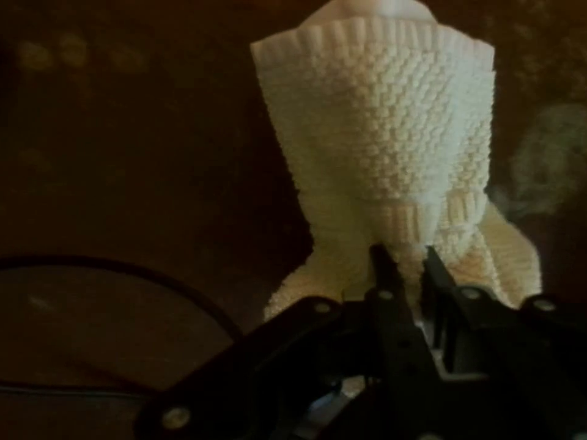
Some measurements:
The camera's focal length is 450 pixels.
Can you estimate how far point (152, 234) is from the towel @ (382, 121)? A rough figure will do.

My estimate is 14 cm.

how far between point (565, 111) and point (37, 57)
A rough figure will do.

Around 29 cm.

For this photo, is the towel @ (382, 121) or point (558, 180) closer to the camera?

I'd say the towel @ (382, 121).

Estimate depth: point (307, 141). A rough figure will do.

That's 16 cm.

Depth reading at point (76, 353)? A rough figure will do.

The camera is 24 cm from point (76, 353).

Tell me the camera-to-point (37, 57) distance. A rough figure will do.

Looks like 22 cm.

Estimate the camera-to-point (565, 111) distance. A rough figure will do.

The depth is 27 cm.

